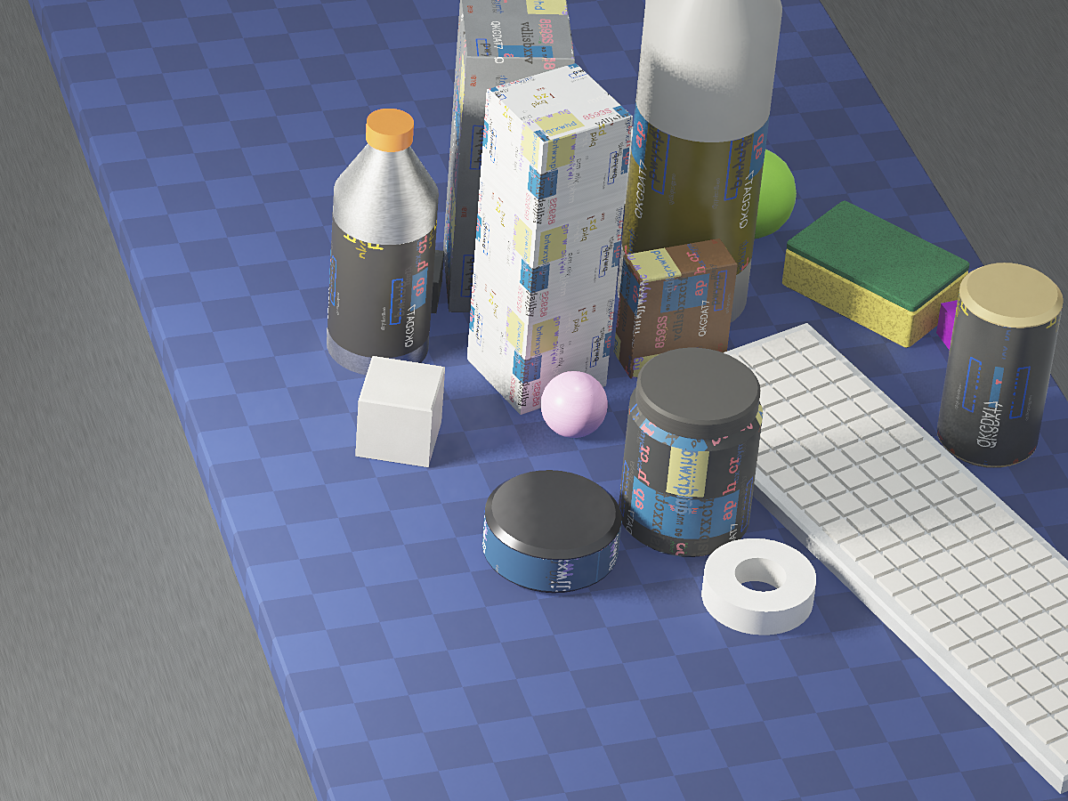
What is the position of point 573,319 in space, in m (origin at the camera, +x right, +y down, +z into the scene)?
(0.025, -0.052, 2.724)

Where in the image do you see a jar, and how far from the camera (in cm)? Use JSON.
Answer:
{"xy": [691, 452], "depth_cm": 258.9}

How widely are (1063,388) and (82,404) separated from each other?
929 mm

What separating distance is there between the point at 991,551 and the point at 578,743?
0.313m

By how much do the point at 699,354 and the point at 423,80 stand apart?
494 mm

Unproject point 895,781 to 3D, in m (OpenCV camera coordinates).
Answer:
(0.213, 0.225, 2.500)

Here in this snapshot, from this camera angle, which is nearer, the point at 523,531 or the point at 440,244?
the point at 523,531

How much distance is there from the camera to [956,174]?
4302 millimetres

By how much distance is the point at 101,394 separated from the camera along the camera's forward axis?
392.8 cm

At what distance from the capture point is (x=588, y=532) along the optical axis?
2606 millimetres

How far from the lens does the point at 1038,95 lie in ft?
14.522

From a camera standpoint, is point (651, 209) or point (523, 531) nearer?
point (523, 531)

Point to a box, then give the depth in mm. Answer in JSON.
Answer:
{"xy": [547, 232], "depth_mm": 2664}

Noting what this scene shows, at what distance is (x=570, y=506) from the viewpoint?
2.624m

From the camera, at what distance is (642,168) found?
2.772 metres

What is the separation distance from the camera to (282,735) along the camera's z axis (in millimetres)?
3583

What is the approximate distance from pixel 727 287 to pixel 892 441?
150 mm

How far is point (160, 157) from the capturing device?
116.03 inches

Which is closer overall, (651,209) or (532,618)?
(532,618)
